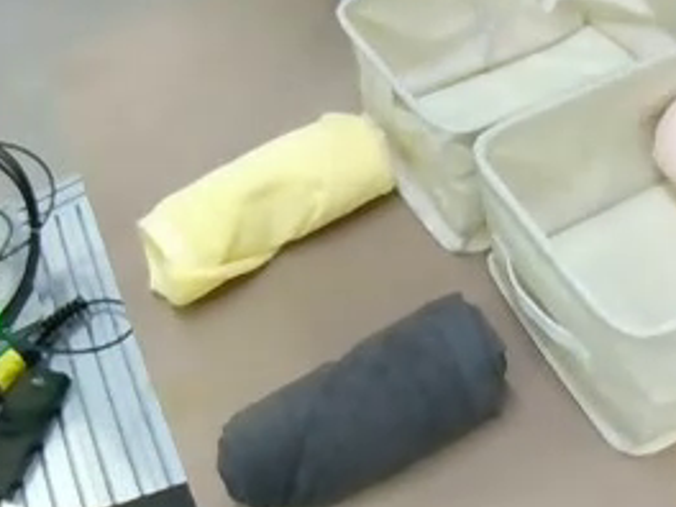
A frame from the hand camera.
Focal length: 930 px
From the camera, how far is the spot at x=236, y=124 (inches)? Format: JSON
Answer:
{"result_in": 37.3}
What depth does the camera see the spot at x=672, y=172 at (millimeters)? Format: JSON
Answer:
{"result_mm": 709}
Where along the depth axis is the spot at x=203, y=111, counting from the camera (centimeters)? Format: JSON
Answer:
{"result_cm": 97.3}
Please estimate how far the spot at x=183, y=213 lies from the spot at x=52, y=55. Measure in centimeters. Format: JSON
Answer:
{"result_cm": 224.8}
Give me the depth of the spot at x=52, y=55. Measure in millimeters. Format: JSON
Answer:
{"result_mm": 2789}
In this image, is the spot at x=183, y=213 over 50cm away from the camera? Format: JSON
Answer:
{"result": true}
